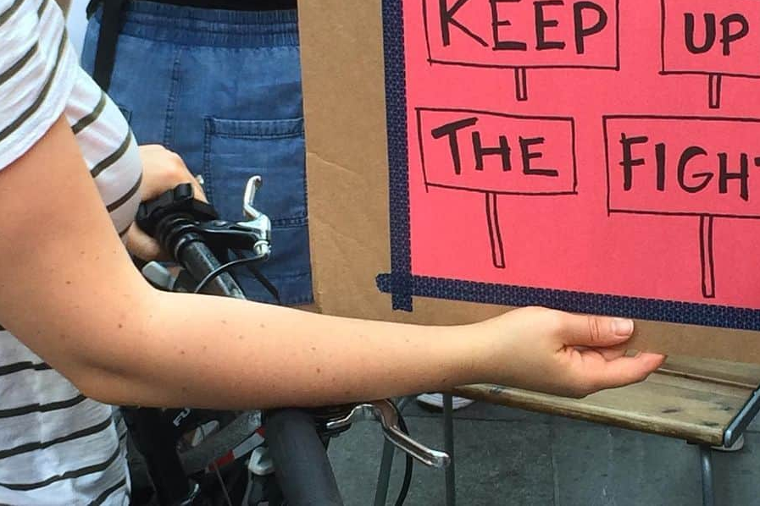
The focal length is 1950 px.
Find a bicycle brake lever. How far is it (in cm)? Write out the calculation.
Position in the image: (391, 431)
Edge pixels: (351, 409), (447, 462)
Apparent size = √((447 − 351)² + (462 − 409)²) = 110 px
Physical size ≈ 7.0 cm
Depth = focal length × physical size / apparent size = 1950 × 7.0 / 110 = 124.1 cm
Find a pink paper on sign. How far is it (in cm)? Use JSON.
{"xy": [633, 107], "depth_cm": 121.5}
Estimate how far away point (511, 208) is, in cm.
126.0
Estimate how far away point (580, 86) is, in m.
1.220
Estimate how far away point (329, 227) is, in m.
1.302
